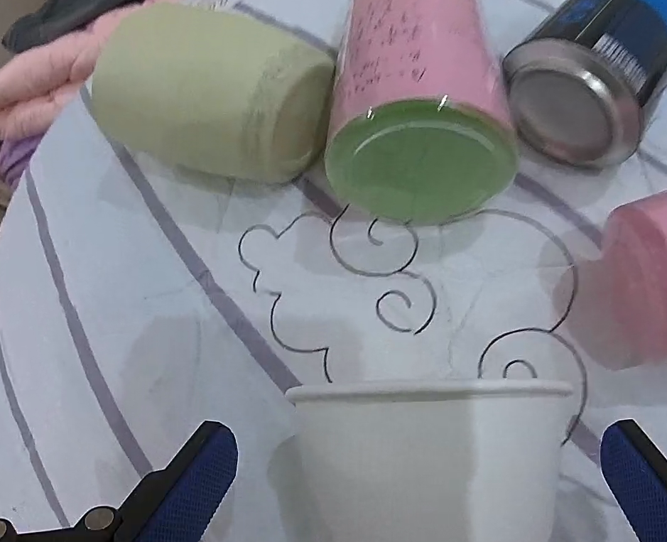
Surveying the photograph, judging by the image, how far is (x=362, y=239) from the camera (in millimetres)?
174

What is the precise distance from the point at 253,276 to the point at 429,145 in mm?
88

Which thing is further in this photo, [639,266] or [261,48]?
[261,48]

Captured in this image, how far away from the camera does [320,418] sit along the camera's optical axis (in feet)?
0.29

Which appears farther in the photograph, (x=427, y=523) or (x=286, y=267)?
(x=286, y=267)

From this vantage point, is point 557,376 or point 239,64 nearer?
point 557,376

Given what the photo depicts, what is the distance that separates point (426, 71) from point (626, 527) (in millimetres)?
164

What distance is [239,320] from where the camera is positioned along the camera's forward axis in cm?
17.0

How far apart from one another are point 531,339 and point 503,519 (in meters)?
0.08

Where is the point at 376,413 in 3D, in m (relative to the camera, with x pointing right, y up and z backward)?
(0.008, -0.027, -0.080)

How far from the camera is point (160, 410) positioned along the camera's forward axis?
16.0 centimetres

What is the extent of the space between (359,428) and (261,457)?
0.255 feet

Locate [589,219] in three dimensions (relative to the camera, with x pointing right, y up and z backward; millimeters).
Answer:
(103, 22, -156)

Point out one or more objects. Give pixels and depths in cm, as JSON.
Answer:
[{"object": "pale blue quilt", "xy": [157, 329], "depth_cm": 17.7}]

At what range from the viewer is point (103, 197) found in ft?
0.73

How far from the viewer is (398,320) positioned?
15.6 cm

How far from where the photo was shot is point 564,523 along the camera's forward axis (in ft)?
0.36

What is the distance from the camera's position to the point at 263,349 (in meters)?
0.16
